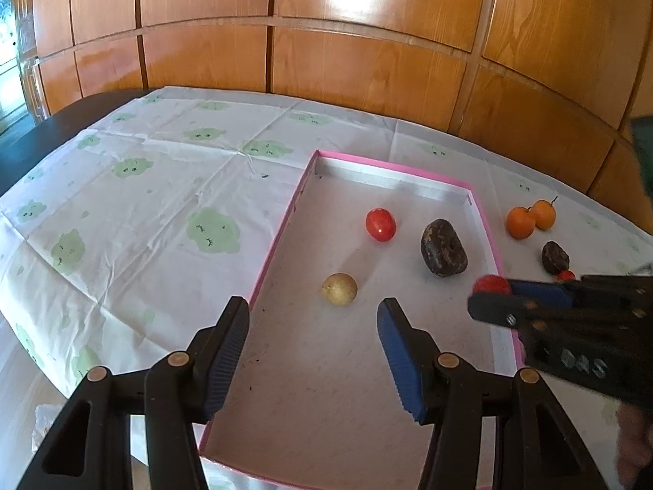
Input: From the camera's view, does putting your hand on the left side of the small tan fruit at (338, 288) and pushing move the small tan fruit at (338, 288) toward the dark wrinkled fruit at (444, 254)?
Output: yes
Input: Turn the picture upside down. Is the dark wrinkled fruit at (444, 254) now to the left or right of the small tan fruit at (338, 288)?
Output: left
